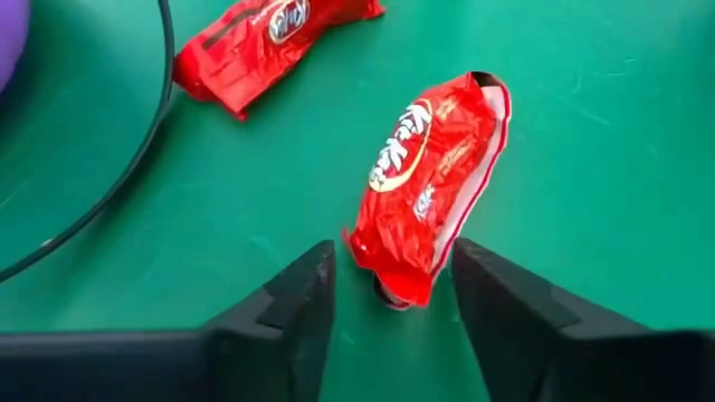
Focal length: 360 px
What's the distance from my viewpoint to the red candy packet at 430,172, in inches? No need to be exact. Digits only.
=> 4
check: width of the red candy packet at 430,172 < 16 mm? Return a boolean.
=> false
